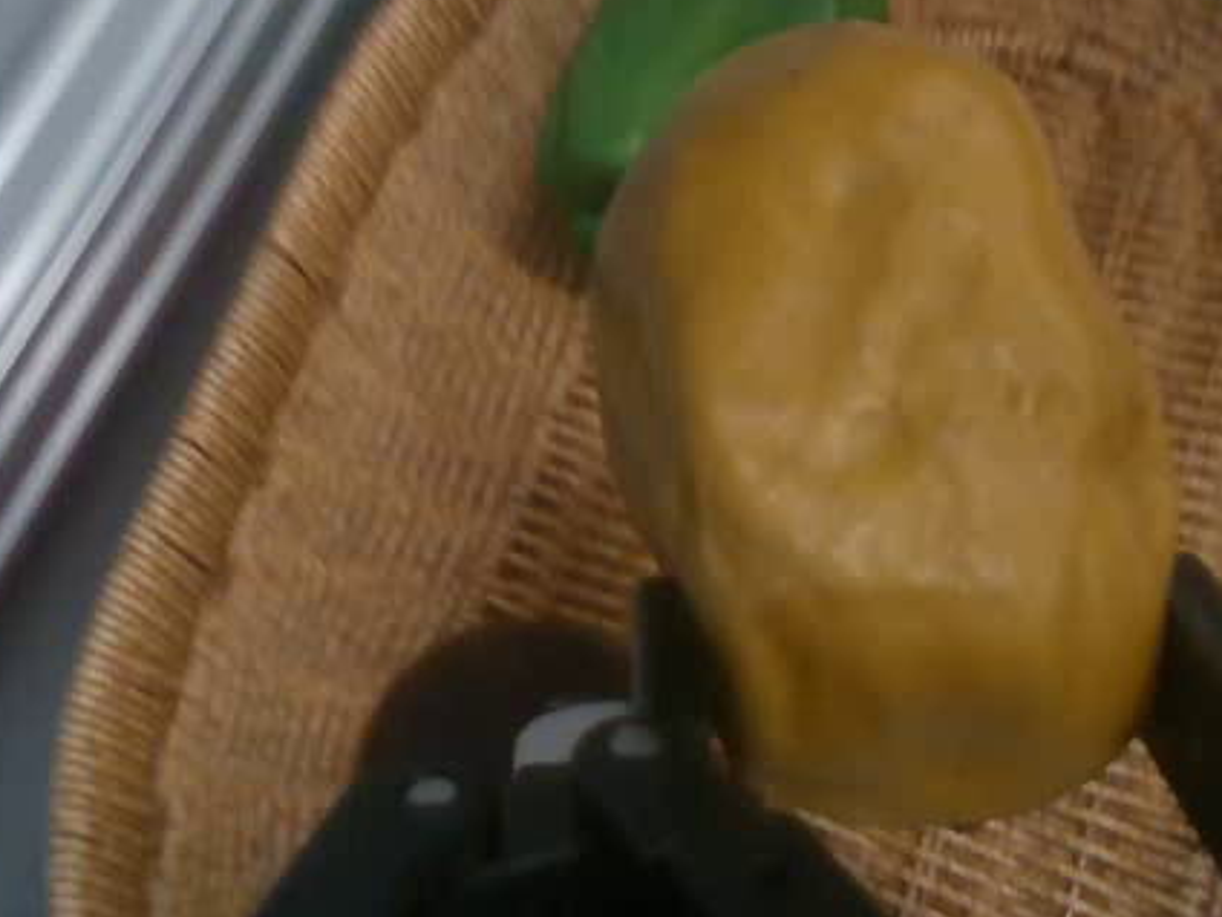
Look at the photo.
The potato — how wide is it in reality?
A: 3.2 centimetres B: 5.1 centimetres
B

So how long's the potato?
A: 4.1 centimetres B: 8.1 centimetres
B

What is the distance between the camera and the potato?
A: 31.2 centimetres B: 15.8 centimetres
B

